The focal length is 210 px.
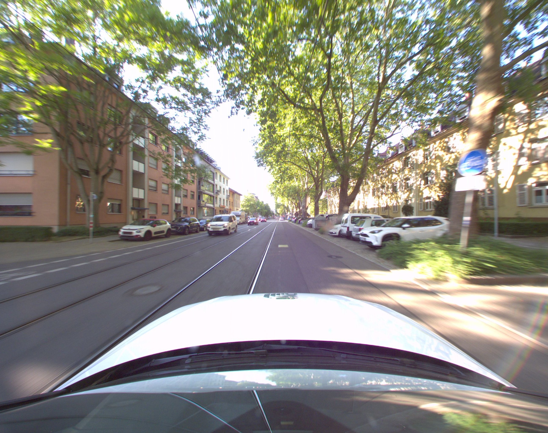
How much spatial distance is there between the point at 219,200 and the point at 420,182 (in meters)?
43.7

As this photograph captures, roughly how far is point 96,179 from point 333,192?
196 feet

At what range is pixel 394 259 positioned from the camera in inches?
263

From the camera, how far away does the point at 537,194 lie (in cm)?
1451

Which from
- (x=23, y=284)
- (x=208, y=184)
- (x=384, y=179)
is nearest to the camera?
(x=23, y=284)

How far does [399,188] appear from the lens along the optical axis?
30.0 meters

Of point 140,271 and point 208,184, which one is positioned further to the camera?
point 208,184

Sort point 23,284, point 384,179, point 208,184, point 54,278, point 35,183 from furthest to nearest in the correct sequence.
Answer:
point 208,184 > point 384,179 > point 35,183 > point 54,278 > point 23,284

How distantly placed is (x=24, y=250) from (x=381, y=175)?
40.2 m

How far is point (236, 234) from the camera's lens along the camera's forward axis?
18154 millimetres

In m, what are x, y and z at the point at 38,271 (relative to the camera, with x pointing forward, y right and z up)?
(5.91, -6.89, -1.61)

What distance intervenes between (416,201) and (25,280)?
3191 cm

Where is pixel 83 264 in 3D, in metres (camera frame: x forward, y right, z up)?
(6.77, -6.41, -1.61)

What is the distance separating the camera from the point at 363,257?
313 inches

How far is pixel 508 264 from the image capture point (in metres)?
5.04

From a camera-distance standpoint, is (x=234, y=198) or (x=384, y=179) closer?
(x=384, y=179)

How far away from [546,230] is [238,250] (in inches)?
717

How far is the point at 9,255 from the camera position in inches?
341

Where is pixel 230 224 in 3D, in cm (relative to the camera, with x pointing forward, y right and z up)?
(1822, -416, -77)

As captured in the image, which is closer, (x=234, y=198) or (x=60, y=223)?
(x=60, y=223)

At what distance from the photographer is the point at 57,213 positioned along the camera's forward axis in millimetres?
14611

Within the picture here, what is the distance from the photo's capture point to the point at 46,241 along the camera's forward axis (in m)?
12.0

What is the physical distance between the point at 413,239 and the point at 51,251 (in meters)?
15.3
